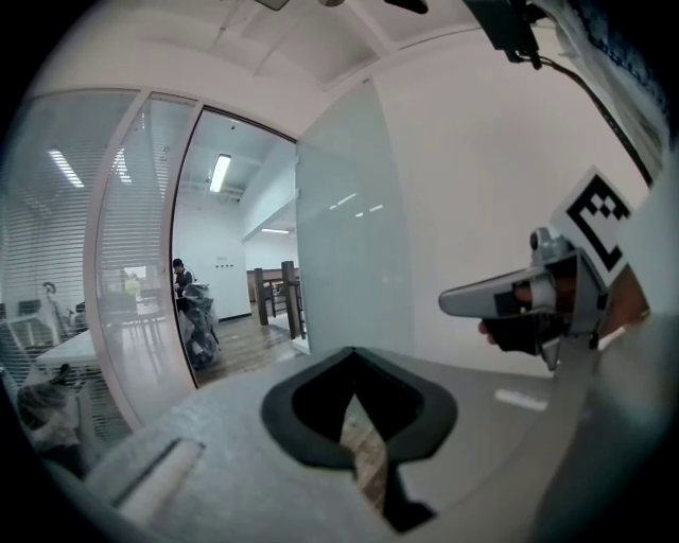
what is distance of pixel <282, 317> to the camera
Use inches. 131 inches.
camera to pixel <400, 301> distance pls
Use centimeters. It's roughly 63 centimeters from the lens.
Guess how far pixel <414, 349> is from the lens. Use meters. That's 0.60 meters.
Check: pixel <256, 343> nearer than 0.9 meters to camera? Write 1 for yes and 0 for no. 0
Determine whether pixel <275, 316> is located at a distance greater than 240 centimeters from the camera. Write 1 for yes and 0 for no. 1
